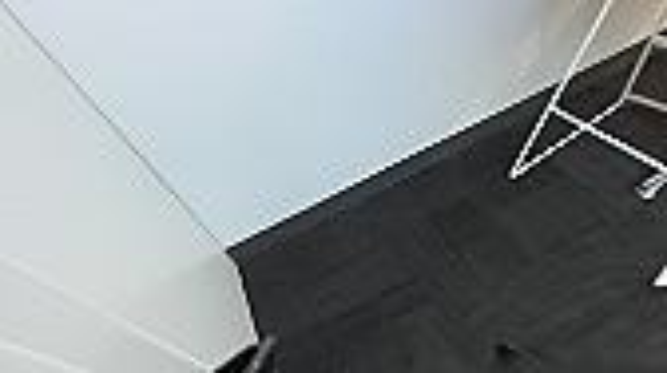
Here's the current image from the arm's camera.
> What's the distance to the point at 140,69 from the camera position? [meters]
0.727 m
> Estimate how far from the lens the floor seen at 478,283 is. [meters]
0.958 m
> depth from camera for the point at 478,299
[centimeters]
93.3 cm
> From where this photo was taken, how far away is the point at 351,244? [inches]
45.3 in
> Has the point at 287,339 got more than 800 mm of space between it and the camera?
yes
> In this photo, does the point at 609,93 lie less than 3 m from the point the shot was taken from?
yes
